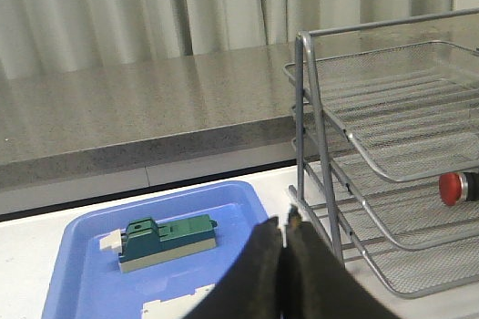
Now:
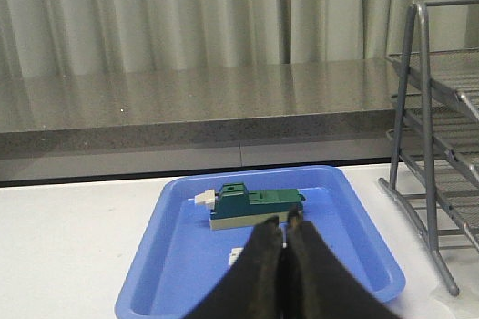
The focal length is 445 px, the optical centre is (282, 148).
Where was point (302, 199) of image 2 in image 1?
[214, 225]
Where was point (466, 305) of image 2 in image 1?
out of view
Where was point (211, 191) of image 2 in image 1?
[117, 232]
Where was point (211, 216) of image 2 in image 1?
[120, 259]
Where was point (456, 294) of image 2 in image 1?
hidden
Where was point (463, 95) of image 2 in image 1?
[350, 135]
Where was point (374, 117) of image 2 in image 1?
[279, 123]
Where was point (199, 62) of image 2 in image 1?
[93, 60]
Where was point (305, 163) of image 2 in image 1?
[216, 175]
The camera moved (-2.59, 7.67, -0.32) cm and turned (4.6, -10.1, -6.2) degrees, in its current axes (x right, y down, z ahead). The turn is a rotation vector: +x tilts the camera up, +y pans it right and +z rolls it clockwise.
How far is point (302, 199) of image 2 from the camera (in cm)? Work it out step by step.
In image 1: (214, 225)
Lens distortion: small
Corrected for the turn = (214, 225) rotated by (-4.6, 10.1, 6.2) degrees = (283, 258)
Parallax in y = 258 - 199 = 59 px
Pixels from centre = 258 - 148 = 110 px
Depth = (focal length × move down - pixels from centre × move ahead) / parallax = (445 × 7.67 - 110 × (-0.32)) / 59 = (3413.15 - (-35.2)) / 59 = 3448.35 / 59 = 58.4 cm
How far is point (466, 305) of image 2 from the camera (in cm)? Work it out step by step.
In image 1: out of view, so can't triangulate
Depth ≈ 41.5 cm
